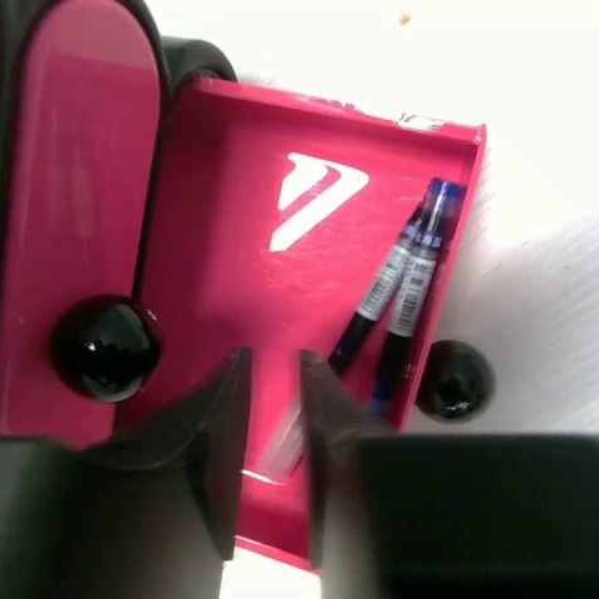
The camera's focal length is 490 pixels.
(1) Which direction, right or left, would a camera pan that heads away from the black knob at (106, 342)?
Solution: right
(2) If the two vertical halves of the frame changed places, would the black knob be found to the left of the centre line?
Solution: no
